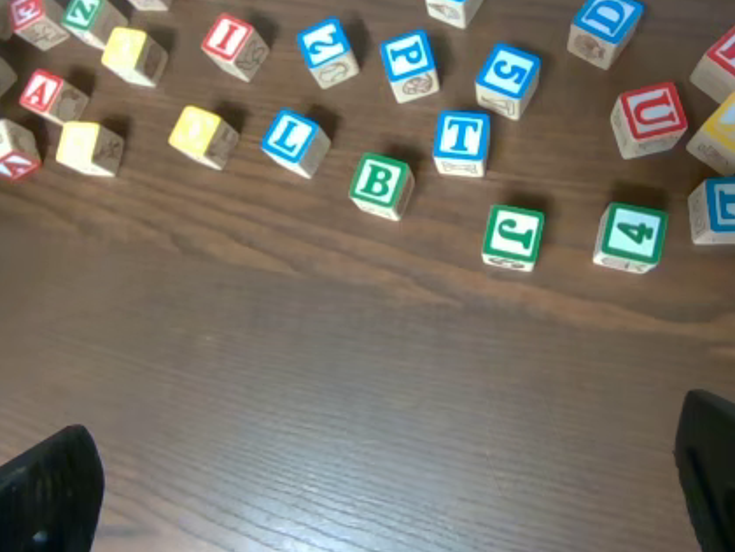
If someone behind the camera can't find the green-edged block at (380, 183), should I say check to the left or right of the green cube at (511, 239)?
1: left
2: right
1
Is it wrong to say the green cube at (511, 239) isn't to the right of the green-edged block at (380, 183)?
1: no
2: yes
2
